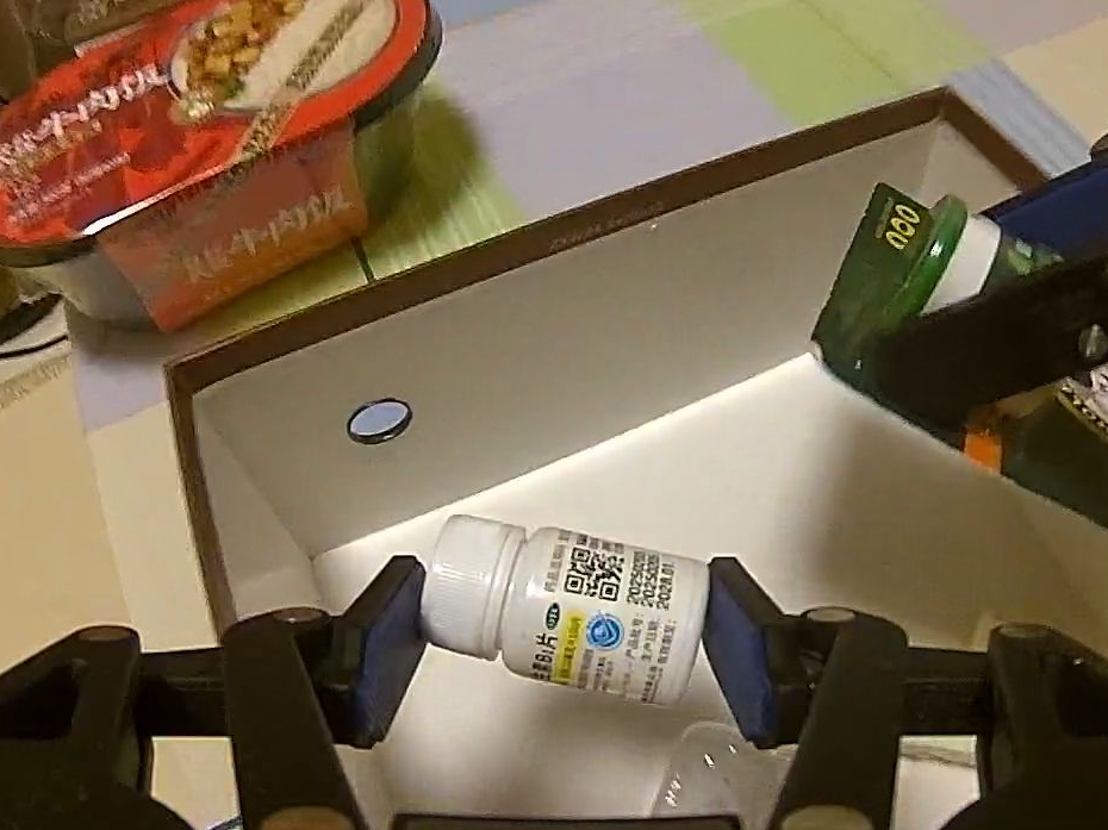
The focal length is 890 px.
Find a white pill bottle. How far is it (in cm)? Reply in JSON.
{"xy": [570, 607], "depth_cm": 13.6}
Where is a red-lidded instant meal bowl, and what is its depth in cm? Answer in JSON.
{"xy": [231, 139], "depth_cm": 29.2}
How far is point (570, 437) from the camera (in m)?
0.304
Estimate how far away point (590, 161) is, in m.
0.401
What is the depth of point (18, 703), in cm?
7.2
